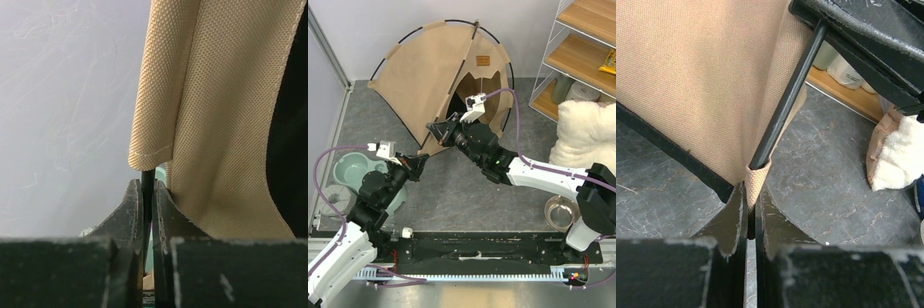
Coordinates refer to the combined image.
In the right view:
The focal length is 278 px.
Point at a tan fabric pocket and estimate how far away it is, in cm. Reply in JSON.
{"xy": [757, 178], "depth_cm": 11.8}
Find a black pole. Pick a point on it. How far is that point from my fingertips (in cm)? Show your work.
Where the fingertips would meet: pixel (753, 189), depth ≈ 14.9 cm
Black pole: pixel (786, 102), depth ≈ 11.6 cm
Ahead = object depth − fingertip depth = 11.6 − 14.9 = -3.3 cm
Right of the fingertips ≈ 1.4 cm
Down from the fingertips ≈ -4.0 cm
Total distance = √(ahead² + right² + down²) = √((-3.3)² + 1.4² + (-4.0)²) = 5.4 cm
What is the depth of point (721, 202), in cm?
36.9
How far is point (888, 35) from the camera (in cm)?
11.4
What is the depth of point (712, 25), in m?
0.145
